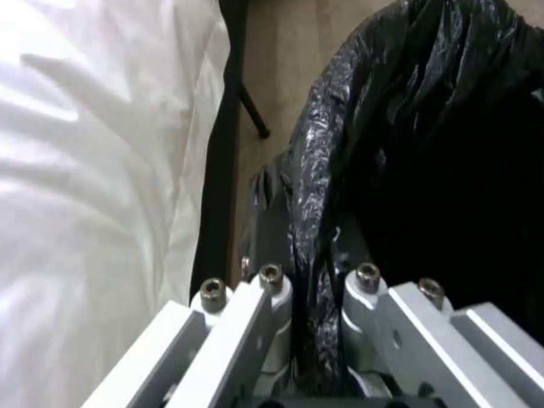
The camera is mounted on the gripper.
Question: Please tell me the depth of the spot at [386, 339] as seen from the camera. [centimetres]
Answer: Estimated at 8.8 cm.

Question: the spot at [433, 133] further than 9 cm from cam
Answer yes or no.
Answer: yes

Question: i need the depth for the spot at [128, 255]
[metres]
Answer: 0.249 m, roughly.

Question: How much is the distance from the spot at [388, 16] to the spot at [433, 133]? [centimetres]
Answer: They're about 5.2 cm apart.

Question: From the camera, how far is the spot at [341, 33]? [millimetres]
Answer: It's about 935 mm away.

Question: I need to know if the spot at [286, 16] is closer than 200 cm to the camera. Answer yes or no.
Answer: yes

